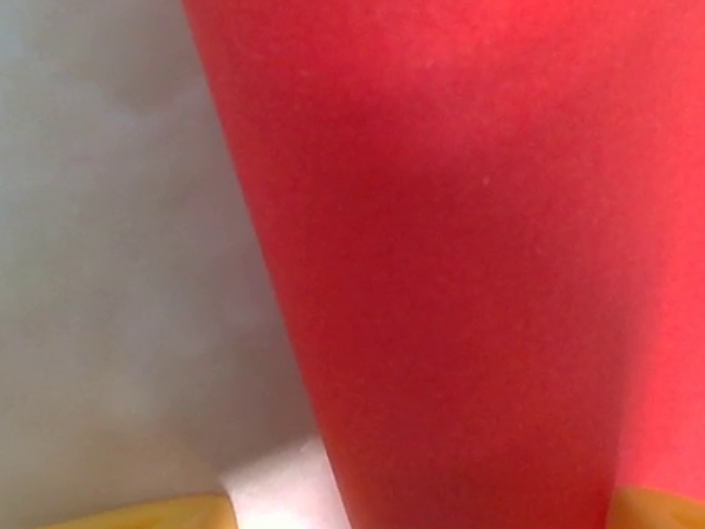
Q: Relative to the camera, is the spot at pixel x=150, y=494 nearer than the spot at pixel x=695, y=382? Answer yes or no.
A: Yes.
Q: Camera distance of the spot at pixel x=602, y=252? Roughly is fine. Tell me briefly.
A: Approximately 90 mm.
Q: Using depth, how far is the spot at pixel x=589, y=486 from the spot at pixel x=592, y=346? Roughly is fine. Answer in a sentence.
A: I get 24 mm.
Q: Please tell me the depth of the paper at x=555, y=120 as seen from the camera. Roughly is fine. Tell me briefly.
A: Close to 81 mm.
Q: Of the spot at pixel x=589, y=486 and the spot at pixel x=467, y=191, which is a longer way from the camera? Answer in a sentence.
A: I think the spot at pixel x=589, y=486.
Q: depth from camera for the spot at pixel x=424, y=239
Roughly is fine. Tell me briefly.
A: Close to 80 mm.
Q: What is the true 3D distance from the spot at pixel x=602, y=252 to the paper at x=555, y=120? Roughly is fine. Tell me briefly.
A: Close to 21 mm.
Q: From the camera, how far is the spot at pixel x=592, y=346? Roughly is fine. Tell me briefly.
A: Close to 94 mm.
